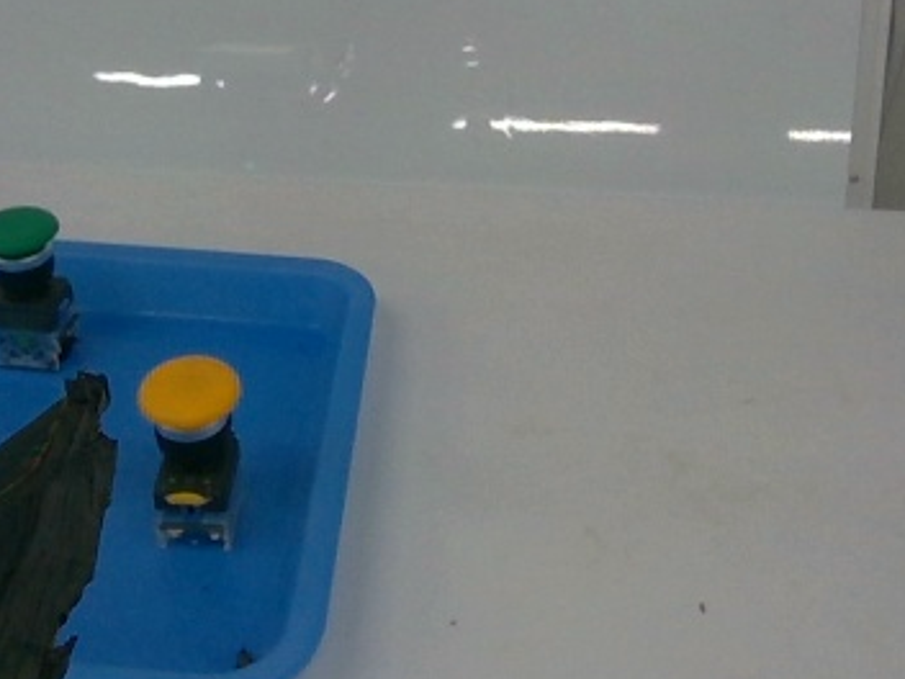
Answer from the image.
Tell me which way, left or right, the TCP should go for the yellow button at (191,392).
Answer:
left
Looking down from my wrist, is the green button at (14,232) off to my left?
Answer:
yes
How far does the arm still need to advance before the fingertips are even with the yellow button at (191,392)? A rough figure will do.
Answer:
22 cm
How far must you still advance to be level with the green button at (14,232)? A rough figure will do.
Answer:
33 cm
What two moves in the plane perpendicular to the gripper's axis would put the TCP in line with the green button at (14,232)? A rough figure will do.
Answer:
left 21 cm; down 18 cm
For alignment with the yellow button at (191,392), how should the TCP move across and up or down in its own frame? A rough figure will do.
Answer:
left 10 cm; down 19 cm
